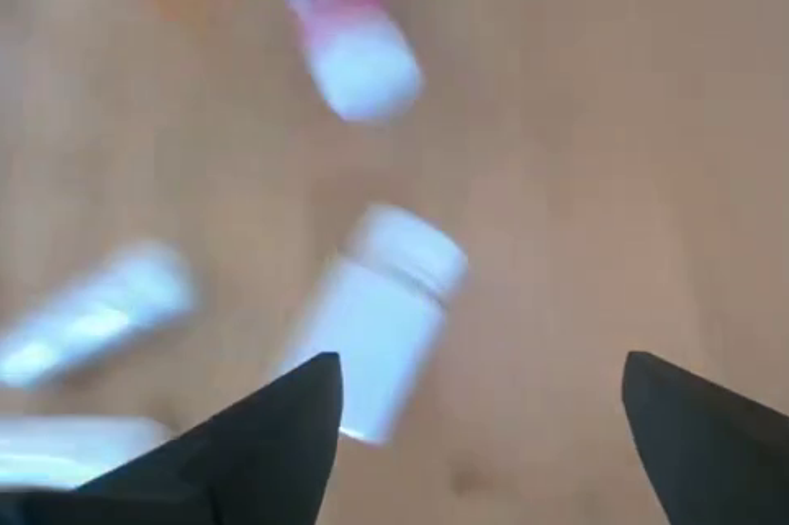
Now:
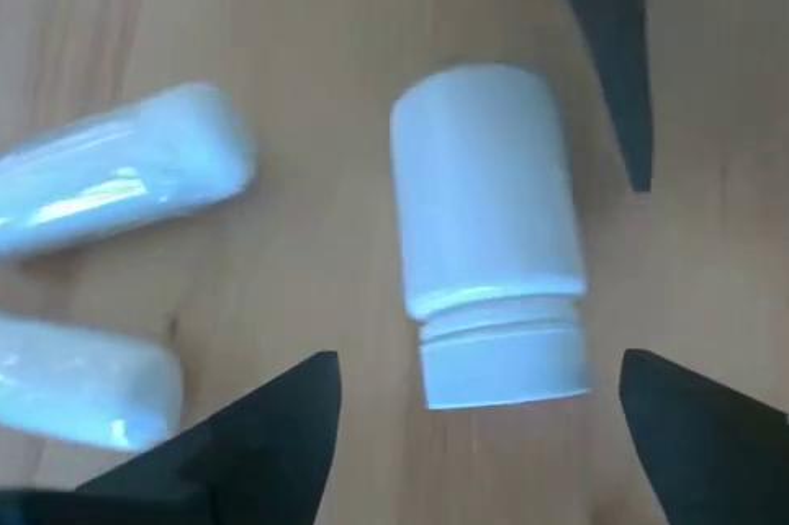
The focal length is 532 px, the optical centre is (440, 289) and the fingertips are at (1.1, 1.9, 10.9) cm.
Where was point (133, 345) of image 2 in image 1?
[131, 421]
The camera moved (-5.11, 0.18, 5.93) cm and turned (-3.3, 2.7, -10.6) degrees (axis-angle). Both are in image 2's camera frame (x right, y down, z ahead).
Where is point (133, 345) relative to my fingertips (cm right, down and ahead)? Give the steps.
Match in image 1: (131, 421)
Lens distortion: small
Corrected for the turn = (131, 421) rotated by (3.3, -2.7, 10.6) degrees = (83, 330)
Shift in x = 83 - 133 = -50 px
Pixels from centre = 83 - 440 = -357 px
Depth = (focal length · move right - pixels from centre · move ahead) / shift = (532 · (-5.11) - (-357) · 5.93) / (-50) = (-2718.52 - (-2117.01)) / (-50) = -601.51 / (-50) = 12.0 cm
Right of the camera = (x - centre x) · depth / focal length = (133 - 440) · 12.0 / 532 = -6.9 cm
Down from the camera = (y - centre y) · depth / focal length = (345 - 289) · 12.0 / 532 = 1.3 cm
Offset = (right, down, depth) - fingertips = (-6.9, 1.3, 12.0) - (1.1, 1.9, 10.9) = (-8.0, -0.6, 1.1) cm
Would the fingertips close on that exact spot? no
